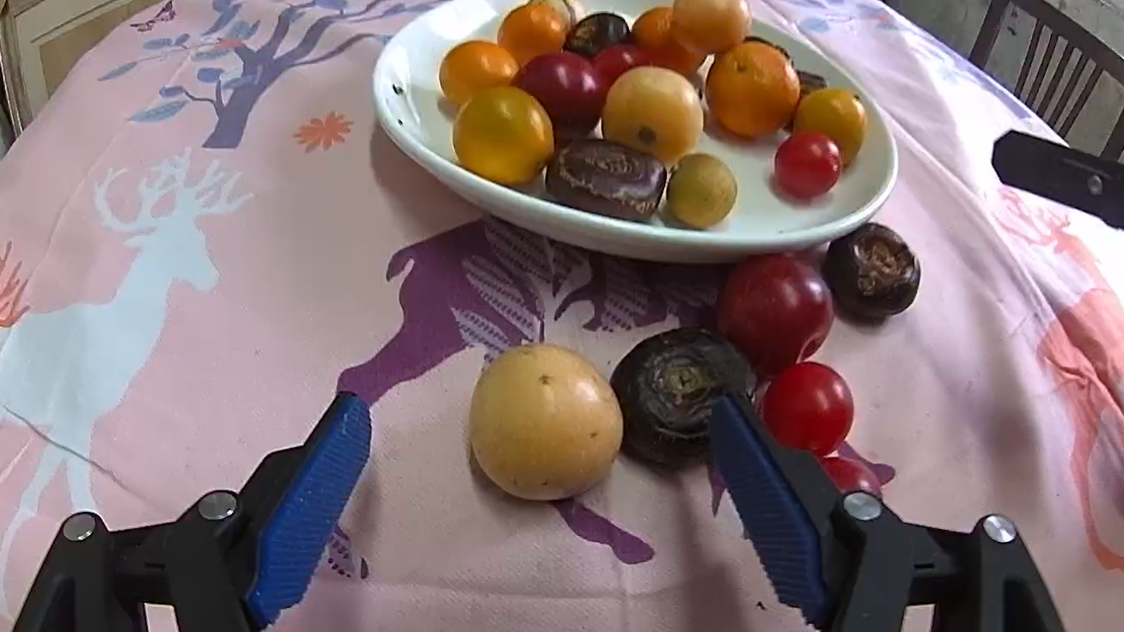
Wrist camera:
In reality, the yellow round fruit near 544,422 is 3.8 cm wide.
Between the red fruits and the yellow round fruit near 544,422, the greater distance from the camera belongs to the red fruits.
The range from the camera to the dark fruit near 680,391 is 13.7 cm.
